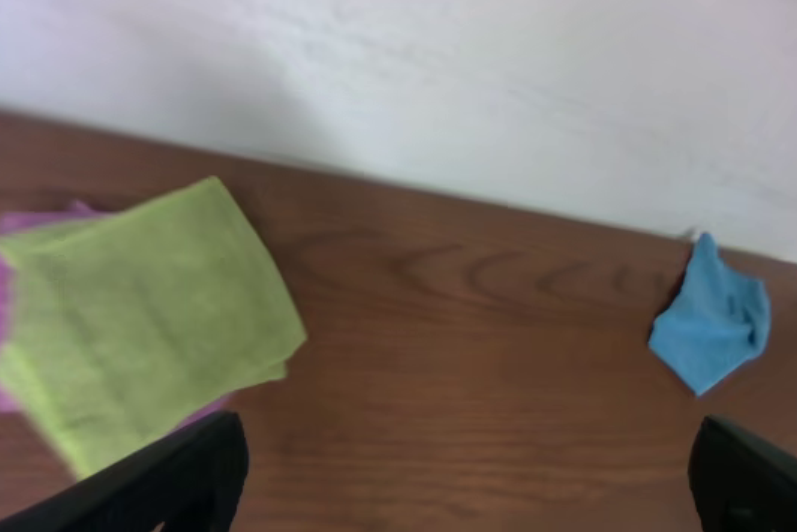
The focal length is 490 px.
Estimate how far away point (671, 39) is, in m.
0.482
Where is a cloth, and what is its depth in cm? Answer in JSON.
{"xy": [710, 330], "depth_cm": 70.5}
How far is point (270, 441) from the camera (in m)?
0.398
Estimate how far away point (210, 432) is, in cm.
8.4
